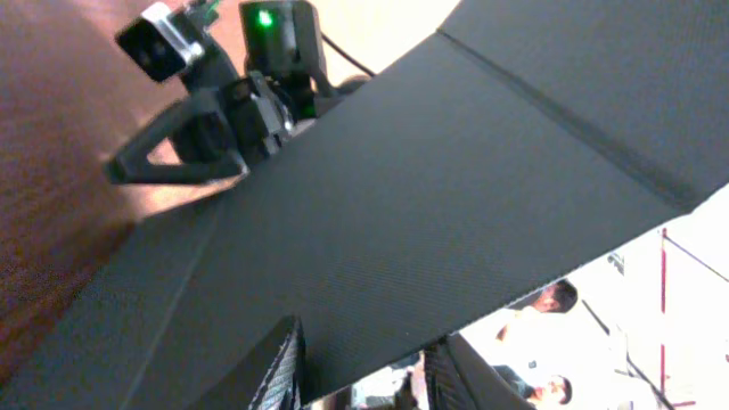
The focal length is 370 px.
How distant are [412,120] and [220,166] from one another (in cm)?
16.6

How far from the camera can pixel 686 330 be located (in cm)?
307.2

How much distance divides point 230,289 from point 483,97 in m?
0.123

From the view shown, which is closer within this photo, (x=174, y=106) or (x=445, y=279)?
(x=445, y=279)

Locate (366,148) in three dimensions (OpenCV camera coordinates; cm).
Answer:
(0.0, -2.6, 16.6)

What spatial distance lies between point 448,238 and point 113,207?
0.277 metres

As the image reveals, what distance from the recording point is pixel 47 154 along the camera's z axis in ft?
0.776

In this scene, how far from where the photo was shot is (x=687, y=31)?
0.094m

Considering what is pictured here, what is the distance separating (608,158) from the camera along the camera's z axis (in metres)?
0.086

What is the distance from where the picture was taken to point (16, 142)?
0.219 m

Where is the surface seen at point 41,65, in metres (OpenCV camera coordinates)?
(-0.223, -0.096, 0.251)

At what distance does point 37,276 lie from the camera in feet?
0.685

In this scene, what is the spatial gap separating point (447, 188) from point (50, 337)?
230 millimetres

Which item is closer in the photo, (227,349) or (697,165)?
(697,165)

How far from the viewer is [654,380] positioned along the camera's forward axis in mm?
3460

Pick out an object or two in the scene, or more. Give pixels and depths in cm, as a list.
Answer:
- lid (457, 205): 10.6 cm

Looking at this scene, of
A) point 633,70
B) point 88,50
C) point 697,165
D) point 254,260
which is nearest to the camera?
point 697,165

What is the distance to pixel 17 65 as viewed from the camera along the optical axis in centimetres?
23.4
